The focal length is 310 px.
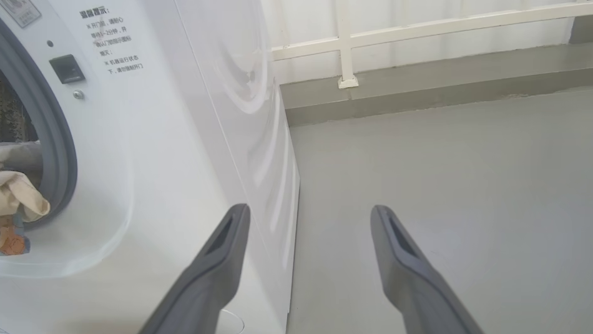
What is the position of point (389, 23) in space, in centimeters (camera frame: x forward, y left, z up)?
(112.9, -33.4, 51.6)

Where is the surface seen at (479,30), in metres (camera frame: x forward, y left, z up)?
(1.168, -0.691, 0.517)

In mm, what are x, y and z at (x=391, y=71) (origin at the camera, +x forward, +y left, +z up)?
(1227, -370, 375)

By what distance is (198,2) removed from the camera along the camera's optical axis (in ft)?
1.01

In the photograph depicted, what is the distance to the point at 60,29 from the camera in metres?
0.25

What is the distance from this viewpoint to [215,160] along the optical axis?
30.3 cm

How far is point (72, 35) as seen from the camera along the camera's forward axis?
9.05 inches

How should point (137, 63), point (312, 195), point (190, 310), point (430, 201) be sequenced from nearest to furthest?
point (190, 310), point (137, 63), point (430, 201), point (312, 195)

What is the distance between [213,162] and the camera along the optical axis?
0.974 feet

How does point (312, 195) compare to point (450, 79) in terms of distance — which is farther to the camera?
point (450, 79)

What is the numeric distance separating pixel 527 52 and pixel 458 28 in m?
0.33

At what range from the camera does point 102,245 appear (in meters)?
0.39

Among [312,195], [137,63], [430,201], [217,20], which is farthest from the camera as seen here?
[312,195]

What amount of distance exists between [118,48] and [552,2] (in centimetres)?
141.4

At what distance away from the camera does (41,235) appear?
0.39 meters

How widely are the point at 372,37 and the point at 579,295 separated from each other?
3.104 ft

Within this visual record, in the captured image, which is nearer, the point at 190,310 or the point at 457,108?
the point at 190,310

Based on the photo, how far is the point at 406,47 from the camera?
121.5 cm

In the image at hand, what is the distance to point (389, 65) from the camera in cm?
126.2

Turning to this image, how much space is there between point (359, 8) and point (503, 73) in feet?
1.78

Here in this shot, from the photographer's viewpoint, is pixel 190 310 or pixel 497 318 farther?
pixel 497 318

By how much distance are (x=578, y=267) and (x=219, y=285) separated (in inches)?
26.50

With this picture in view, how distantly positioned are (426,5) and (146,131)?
1139 millimetres
